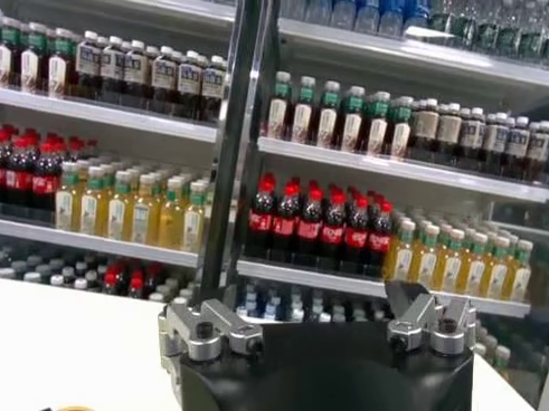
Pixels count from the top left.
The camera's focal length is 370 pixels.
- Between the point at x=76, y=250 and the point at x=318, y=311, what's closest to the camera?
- The point at x=318, y=311.
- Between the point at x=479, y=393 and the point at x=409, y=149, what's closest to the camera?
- The point at x=479, y=393.
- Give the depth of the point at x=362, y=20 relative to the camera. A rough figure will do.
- 41 inches.
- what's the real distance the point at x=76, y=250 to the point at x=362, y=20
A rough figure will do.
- 47 inches.
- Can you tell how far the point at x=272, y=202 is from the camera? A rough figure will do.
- 42 inches.
